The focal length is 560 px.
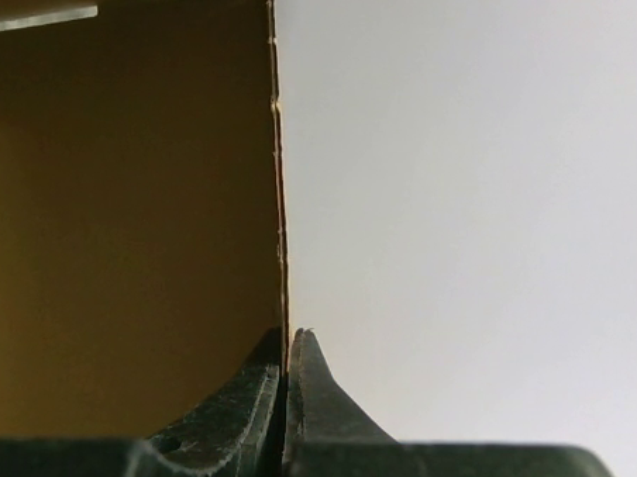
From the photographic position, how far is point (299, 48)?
596 mm

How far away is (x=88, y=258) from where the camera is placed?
206 mm

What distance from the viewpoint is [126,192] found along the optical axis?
0.672ft

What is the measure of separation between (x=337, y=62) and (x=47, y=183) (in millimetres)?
439

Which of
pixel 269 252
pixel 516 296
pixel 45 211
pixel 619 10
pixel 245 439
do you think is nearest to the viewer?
pixel 245 439

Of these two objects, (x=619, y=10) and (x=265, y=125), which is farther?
(x=619, y=10)

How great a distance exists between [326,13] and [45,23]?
1.362ft

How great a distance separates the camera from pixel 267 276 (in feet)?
0.613

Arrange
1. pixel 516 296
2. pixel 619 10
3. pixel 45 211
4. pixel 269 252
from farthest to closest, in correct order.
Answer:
pixel 516 296 → pixel 619 10 → pixel 45 211 → pixel 269 252

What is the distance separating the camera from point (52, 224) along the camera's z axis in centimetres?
20.9

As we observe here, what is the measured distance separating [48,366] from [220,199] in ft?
0.304

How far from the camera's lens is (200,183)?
199mm

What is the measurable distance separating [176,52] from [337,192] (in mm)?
443

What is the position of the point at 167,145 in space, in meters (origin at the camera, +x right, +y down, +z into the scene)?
(-0.055, -0.034, 0.202)

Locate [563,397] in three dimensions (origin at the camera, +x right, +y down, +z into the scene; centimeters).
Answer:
(30.5, 19.9, 68.2)

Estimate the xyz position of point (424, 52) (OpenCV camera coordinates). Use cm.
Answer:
(11.0, -19.2, 58.9)

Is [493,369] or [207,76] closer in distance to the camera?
[207,76]

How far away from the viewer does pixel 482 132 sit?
1.983 feet

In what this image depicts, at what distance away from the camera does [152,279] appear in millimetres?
199

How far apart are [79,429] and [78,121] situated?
115 millimetres

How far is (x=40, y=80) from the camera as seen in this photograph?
0.211 meters

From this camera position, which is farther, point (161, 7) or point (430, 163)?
point (430, 163)

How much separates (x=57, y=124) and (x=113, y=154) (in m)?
0.026
